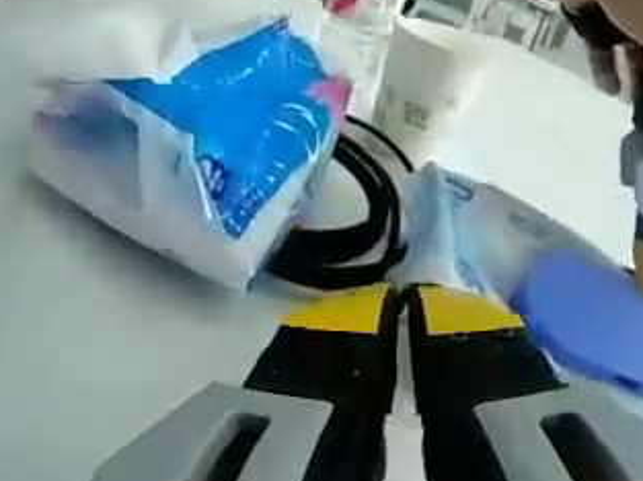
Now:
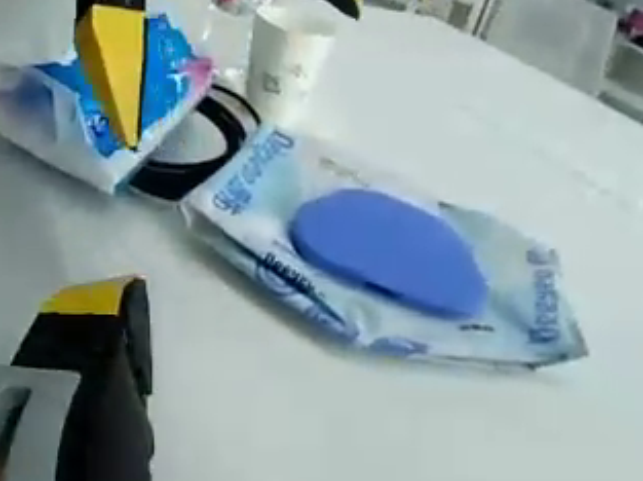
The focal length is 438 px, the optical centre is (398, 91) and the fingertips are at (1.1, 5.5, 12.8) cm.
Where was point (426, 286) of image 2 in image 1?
out of view
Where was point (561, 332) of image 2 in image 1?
out of view
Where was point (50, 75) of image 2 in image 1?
[133, 97]
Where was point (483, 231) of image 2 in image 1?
out of view
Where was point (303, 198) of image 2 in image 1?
[511, 266]
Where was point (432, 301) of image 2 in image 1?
out of view
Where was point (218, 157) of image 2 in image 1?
[375, 217]
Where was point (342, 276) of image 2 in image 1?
[585, 367]
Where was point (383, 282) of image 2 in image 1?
[624, 372]
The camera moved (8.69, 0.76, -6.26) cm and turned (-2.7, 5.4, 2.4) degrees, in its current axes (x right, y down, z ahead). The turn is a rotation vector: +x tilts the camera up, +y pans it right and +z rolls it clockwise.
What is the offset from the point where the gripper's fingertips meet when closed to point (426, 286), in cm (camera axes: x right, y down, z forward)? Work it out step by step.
Same point in image 1: out of view, so can't triangulate
Depth by eye ≈ 21.5 cm
Right of the camera ≈ 1.5 cm
Down from the camera ≈ 10.4 cm
Offset = (right, down, depth) - fingertips = (1.5, 10.4, 21.5) - (1.1, 5.5, 12.8) = (0.4, 4.9, 8.7) cm
Between the fingers? no
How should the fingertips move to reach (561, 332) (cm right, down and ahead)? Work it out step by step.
Same point in image 1: out of view, so can't triangulate
Depth by eye ≈ 19.2 cm
Right of the camera ≈ 8.6 cm
Down from the camera ≈ 12.7 cm
Offset = (right, down, depth) - fingertips = (8.6, 12.7, 19.2) - (1.1, 5.5, 12.8) = (7.5, 7.2, 6.4) cm
Between the fingers? no
